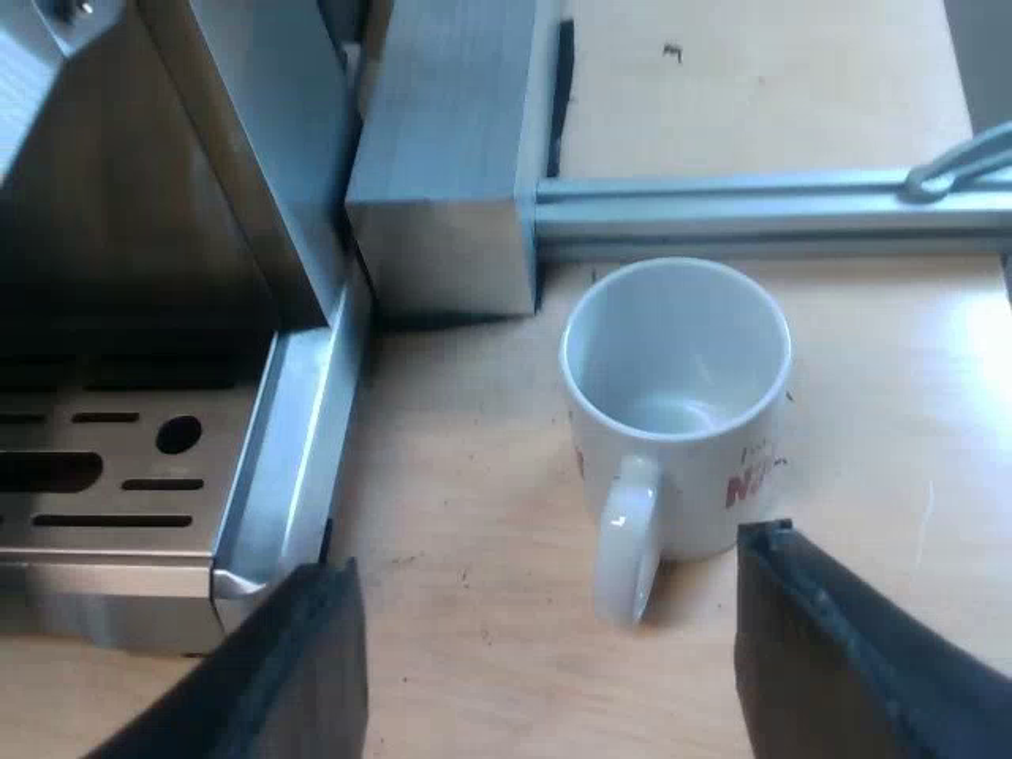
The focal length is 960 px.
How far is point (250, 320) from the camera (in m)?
0.422
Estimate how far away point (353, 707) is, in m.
0.122
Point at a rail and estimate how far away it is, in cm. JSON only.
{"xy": [759, 206], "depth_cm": 45.9}
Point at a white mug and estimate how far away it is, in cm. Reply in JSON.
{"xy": [680, 396], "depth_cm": 40.6}
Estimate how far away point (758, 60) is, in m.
0.561
